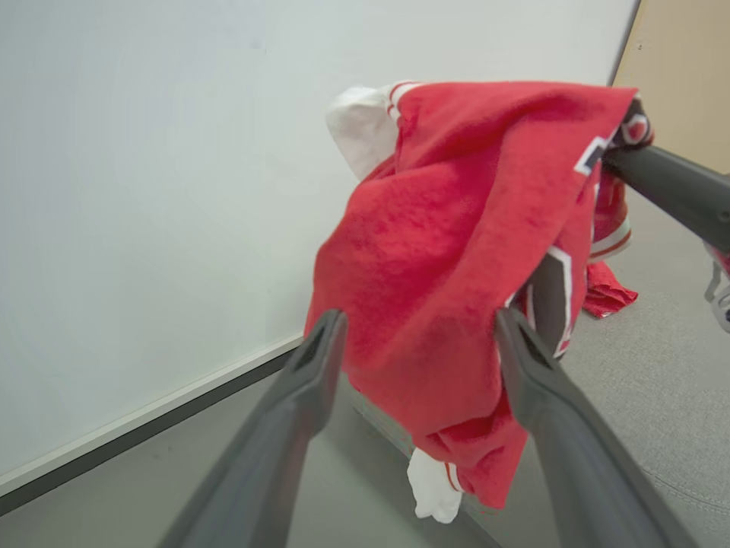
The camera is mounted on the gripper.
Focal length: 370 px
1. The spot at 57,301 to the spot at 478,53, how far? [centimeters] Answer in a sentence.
Measured in 3D, the distance from the spot at 57,301 to the spot at 478,53 is 90.7 cm.
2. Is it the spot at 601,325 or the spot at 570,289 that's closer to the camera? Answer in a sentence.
The spot at 601,325 and the spot at 570,289 differ in depth, and the closer of them is the spot at 570,289.
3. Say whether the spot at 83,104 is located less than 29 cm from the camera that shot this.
No.
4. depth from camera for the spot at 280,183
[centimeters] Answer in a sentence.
The range from the camera to the spot at 280,183 is 65.2 cm.
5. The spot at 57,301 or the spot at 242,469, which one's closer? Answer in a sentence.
Of the spot at 242,469 and the spot at 57,301, nearest the camera position is the spot at 242,469.
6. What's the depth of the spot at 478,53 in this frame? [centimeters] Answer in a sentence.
Looking through the camera, the spot at 478,53 is about 83.7 cm away.
